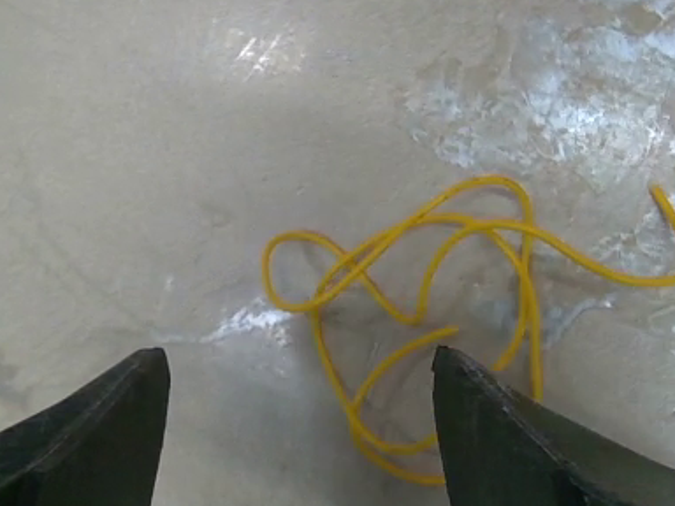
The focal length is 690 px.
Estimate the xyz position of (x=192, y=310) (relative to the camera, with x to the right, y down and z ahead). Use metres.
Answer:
(-0.041, 0.016, 0.195)

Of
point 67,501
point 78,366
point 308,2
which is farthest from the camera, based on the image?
point 78,366

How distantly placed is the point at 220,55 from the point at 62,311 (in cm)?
9.1

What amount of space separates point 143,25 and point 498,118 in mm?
105

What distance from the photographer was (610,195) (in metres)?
0.163

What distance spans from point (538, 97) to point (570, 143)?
13 millimetres

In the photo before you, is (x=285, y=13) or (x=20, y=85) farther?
(x=20, y=85)

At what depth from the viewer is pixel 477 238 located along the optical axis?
0.563 feet

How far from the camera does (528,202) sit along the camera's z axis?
0.541 feet

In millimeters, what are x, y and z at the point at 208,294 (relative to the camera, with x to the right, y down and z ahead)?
(-37, 12, 194)

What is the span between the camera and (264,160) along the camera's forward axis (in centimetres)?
18.8

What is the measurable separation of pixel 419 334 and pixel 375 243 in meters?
0.026

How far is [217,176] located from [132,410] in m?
0.090

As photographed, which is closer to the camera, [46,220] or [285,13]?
[285,13]

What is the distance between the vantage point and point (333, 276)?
183mm

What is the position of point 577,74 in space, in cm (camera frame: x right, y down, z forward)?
(5.5, -4.1, 16.5)

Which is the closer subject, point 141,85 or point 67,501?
point 67,501

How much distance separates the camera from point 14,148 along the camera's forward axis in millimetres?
214

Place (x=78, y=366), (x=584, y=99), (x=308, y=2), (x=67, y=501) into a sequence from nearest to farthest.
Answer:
(x=67, y=501) < (x=584, y=99) < (x=308, y=2) < (x=78, y=366)

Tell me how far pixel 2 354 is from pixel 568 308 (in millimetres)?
171

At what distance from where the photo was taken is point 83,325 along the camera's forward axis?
0.677ft

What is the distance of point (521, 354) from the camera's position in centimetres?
16.8

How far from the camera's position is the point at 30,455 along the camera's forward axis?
0.276 ft
